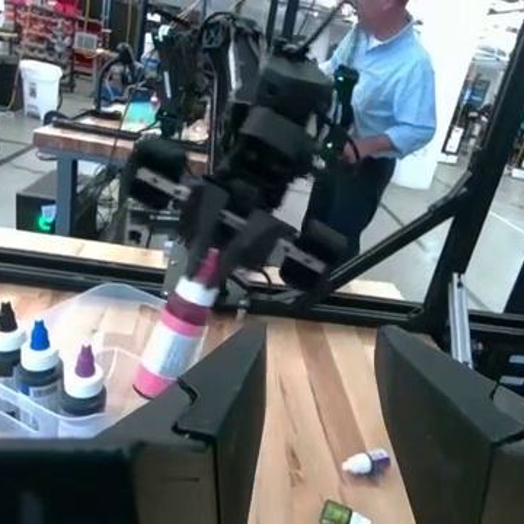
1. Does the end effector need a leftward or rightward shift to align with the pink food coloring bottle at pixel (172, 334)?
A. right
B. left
B
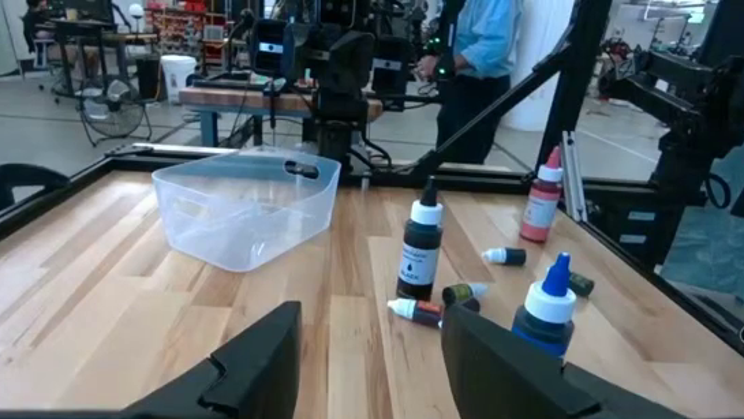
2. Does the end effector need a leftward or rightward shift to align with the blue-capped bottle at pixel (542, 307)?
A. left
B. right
B
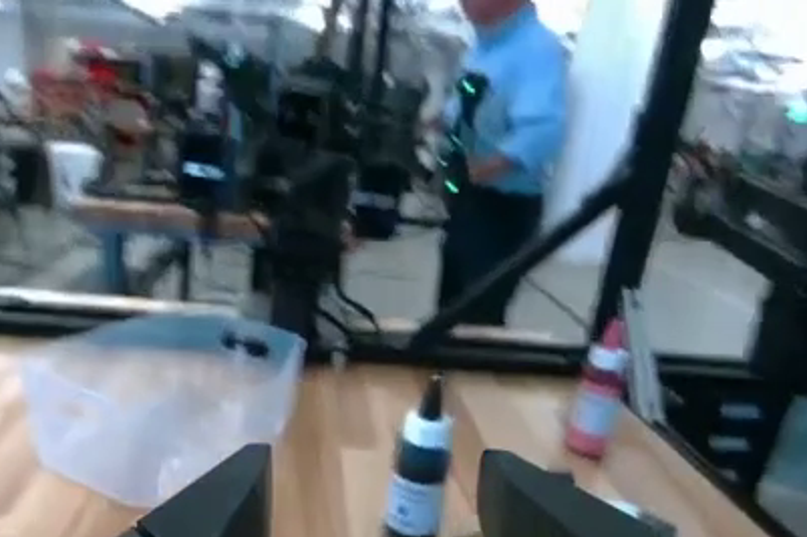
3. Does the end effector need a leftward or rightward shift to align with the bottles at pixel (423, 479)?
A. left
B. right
B
